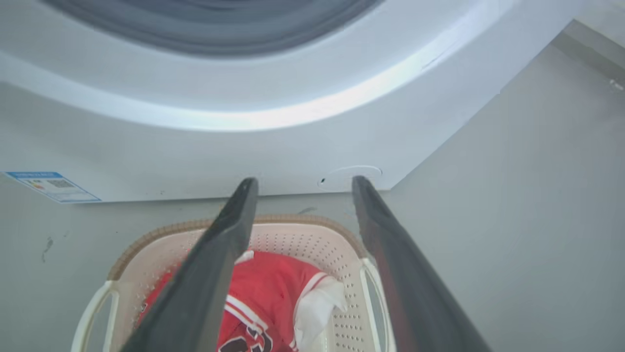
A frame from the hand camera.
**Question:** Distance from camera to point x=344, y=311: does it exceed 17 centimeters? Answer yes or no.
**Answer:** yes

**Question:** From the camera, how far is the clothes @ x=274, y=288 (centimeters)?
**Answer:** Roughly 32.3 centimeters from the viewpoint.

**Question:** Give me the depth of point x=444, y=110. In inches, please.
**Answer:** I'd estimate 10.6 inches.

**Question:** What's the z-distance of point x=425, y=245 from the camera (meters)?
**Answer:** Estimated at 0.480 meters.

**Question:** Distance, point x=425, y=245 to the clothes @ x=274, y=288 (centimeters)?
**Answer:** approx 32.2 centimeters

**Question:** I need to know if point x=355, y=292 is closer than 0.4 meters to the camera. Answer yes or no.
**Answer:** yes

